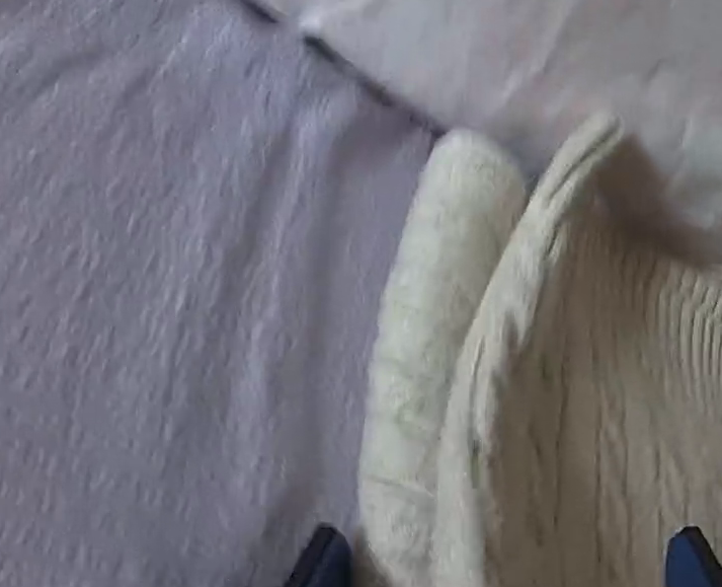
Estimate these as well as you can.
Estimate the distance between the camera and the lilac bedsheet near (8, 285). Answer in a sentence.
The depth of the lilac bedsheet near (8, 285) is 11.3 cm.
Distance between the spot at (266, 212) and the spot at (74, 154) please
Answer in a sentence.
Between the spot at (266, 212) and the spot at (74, 154), the distance is 5.2 cm.
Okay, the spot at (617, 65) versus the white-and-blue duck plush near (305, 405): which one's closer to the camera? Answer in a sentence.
This image doesn't seem to have a white-and-blue duck plush in it.
how far the spot at (189, 282) from the spot at (102, 282)
Answer in a sentence.
The segment joining the spot at (189, 282) and the spot at (102, 282) has a length of 2.0 cm.
